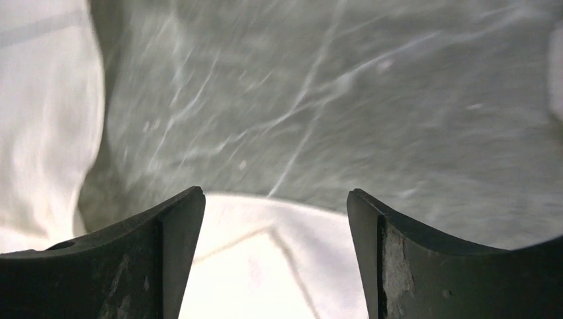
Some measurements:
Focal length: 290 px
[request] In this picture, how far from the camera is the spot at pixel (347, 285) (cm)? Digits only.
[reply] 24.7
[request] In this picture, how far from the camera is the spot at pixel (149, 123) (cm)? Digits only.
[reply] 25.3
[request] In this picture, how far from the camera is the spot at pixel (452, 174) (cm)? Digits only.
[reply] 23.0
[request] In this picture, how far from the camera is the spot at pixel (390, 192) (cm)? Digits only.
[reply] 23.7
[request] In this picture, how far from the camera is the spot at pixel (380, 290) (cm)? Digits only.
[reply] 9.7
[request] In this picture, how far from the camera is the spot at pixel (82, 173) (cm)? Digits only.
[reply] 26.5
